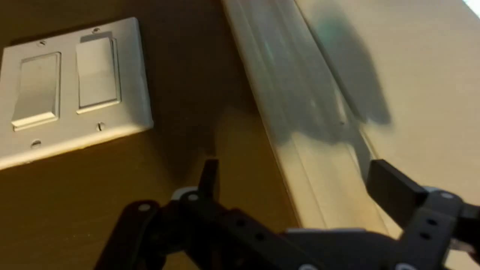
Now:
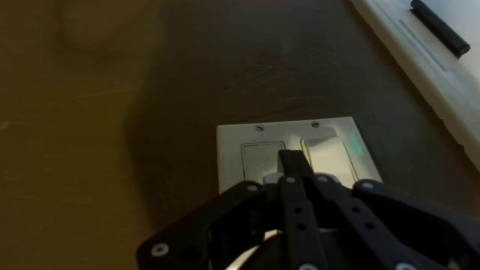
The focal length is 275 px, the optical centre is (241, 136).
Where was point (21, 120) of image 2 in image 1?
out of view
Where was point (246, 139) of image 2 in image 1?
[27, 55]
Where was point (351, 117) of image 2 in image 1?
[134, 18]
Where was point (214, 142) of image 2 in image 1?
[0, 64]
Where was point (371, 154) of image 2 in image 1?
[145, 49]
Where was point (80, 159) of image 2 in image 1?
out of view
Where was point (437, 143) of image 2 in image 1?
[210, 29]
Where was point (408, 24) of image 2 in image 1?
out of view
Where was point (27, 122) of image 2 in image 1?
out of view
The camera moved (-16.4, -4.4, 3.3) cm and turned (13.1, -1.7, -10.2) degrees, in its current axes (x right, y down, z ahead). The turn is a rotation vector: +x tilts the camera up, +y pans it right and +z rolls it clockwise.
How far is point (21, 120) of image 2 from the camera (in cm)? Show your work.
Same point in image 1: out of view, so can't triangulate
Depth by eye ≈ 22.3 cm
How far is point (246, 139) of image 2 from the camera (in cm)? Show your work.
Same point in image 1: (27, 55)
Lens distortion: small
Without the rotation = (27, 55) rotated by (-13.1, 1.7, 10.2) degrees = (61, 88)
Disparity in x = 61 - 246 = -185 px
Pixels from centre = 61 - 241 = -180 px
Depth = (focal length * move right - pixels from centre * move ahead) / disparity = (275 * (-16.4) - (-180) * 3.3) / (-185) = (-4510 - (-594)) / (-185) = -3916 / (-185) = 21.2 cm
